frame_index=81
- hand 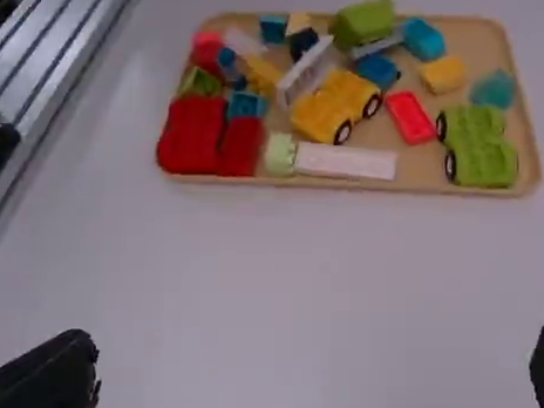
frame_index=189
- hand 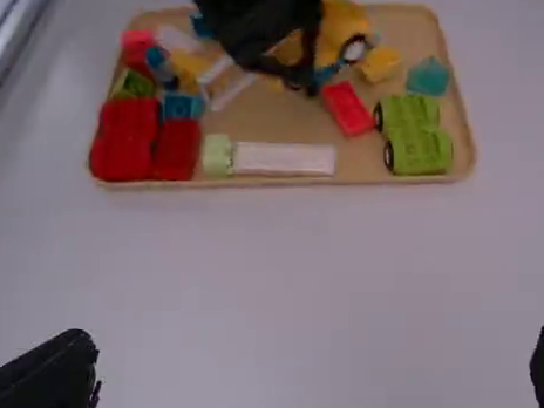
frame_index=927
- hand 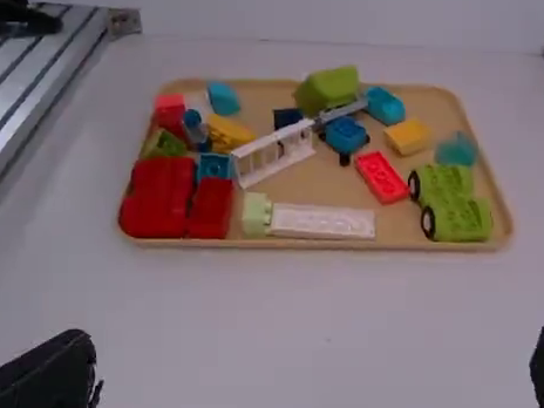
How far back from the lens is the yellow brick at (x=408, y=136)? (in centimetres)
Approximately 50.0 centimetres
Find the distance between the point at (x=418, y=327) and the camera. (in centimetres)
Approximately 36.8 centimetres
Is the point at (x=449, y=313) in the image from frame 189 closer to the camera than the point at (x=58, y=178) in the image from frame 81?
Yes
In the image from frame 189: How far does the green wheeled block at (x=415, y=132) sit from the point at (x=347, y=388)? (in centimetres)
Approximately 23.8 centimetres
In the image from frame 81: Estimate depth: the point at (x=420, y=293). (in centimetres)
Approximately 37.2 centimetres
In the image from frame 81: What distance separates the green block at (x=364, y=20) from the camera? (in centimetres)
Approximately 48.6 centimetres
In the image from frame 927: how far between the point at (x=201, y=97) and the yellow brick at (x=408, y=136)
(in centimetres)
Approximately 25.8 centimetres
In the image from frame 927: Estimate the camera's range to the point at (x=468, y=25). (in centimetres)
Approximately 65.7 centimetres
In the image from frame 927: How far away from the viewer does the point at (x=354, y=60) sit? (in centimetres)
Approximately 66.1 centimetres
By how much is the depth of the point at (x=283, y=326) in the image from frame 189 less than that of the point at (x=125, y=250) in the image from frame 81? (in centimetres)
5.7 centimetres
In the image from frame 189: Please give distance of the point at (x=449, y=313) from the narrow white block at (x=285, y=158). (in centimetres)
Approximately 20.0 centimetres
